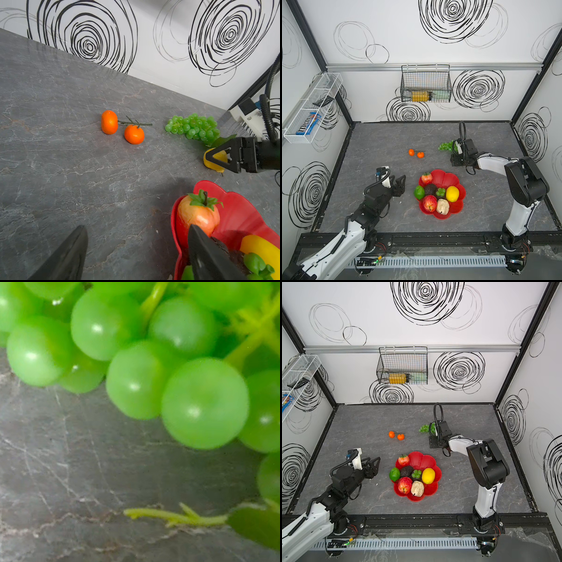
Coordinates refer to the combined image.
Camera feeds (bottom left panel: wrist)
Prompt: What distance is there between the surface at [212, 408] and the surface at [91, 293]?
A. 93 millimetres
B. 201 millimetres
C. 43 millimetres
D. 437 millimetres
Response: C

Prompt: Is the separation between the surface at [207, 296] and the camera under 200 millimetres?
A. No
B. Yes
Response: B

Prompt: how far away is the surface at [212, 408] from the camera in this shot
A. 81 millimetres
B. 173 millimetres
C. 38 millimetres
Response: A

Prompt: Checking: how far is the surface at [32, 365] from my camera right now?
A. 52 millimetres
B. 102 millimetres
Response: B

Prompt: What is the depth value of the surface at [91, 293]?
A. 97 millimetres
B. 185 millimetres
Response: A

Prompt: I'd like the distance from the camera to the surface at [121, 373].
A. 92 millimetres
B. 46 millimetres
Response: A

Prompt: Could you estimate how far the surface at [228, 426] is from the camera?
A. 81 millimetres
B. 147 millimetres
Response: A

Prompt: Give the depth of the surface at [155, 329] relative to the camera.
A. 50 millimetres
B. 198 millimetres
C. 25 millimetres
D. 100 millimetres
Response: D

